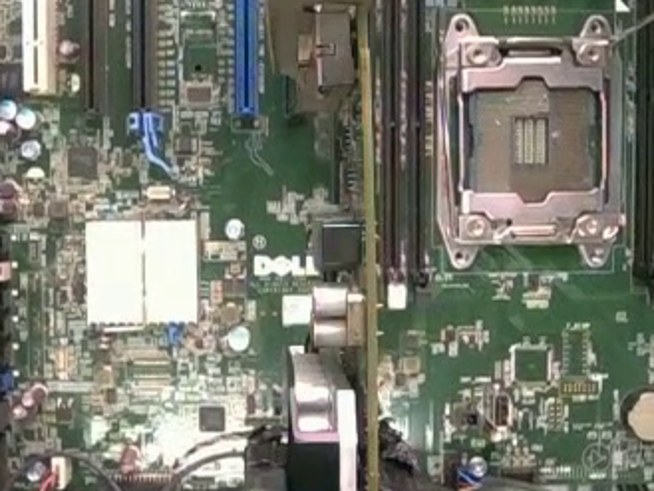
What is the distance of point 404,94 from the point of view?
1.041ft

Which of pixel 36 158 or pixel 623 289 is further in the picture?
pixel 623 289

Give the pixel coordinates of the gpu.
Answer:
(344, 317)

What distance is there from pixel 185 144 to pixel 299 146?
0.046 m

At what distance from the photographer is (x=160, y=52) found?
0.313 m

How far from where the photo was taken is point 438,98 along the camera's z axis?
1.047ft

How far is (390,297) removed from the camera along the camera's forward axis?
0.308 m

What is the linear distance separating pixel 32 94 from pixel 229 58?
0.079 meters

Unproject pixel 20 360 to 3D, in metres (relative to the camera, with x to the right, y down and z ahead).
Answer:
(-0.126, 0.047, 0.316)

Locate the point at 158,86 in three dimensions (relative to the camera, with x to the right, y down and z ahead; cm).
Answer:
(-6.9, -6.5, 31.3)

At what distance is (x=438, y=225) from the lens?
32.2cm

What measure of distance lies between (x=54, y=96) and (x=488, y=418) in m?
0.221

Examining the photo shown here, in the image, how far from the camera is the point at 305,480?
0.422 ft

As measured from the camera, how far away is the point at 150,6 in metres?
0.307

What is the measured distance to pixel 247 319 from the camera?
0.321 meters

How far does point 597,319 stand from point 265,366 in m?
0.139

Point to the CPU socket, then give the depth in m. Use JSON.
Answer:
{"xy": [533, 140], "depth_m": 0.322}
